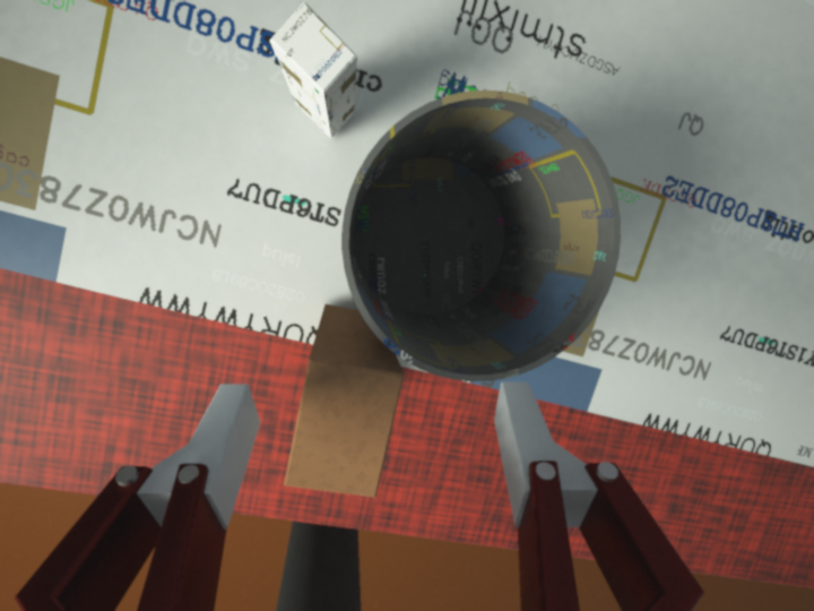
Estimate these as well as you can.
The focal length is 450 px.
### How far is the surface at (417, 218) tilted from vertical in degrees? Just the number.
90

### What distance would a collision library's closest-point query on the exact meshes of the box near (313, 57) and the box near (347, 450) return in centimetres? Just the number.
9.6

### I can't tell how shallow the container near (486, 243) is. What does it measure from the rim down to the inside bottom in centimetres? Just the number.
11.2

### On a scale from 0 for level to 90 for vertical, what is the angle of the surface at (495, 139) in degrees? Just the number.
89

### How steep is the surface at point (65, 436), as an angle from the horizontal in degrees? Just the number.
0

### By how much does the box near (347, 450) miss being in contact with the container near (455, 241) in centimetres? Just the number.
0.4

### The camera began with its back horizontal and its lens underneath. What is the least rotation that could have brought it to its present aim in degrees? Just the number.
12

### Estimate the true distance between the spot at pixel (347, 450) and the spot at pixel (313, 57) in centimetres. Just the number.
14.7

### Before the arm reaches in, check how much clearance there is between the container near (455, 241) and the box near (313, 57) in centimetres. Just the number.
2.9

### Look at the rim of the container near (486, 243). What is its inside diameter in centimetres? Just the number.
9.8

